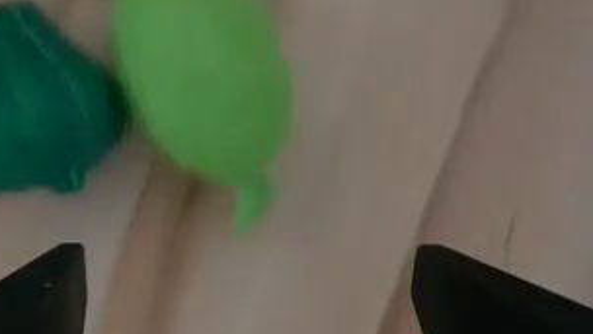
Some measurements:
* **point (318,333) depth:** 8.7 in
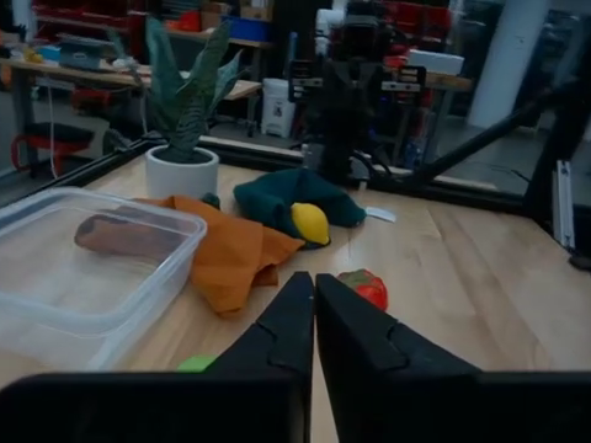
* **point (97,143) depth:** 136.7 in
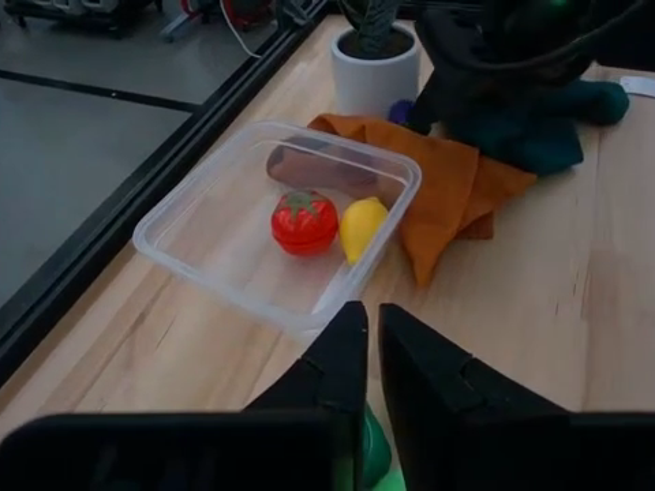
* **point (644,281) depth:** 13.1 in
